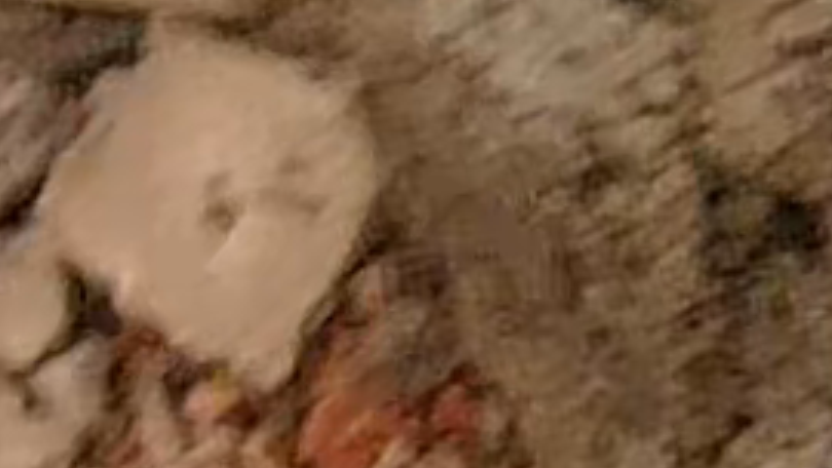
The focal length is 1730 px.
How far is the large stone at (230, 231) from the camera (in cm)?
53.5
